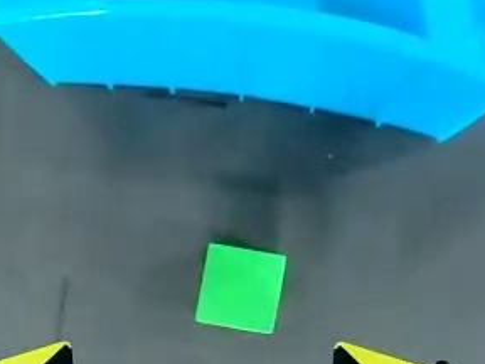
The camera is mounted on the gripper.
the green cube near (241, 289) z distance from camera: 13.0 cm
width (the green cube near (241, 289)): 3.0 cm
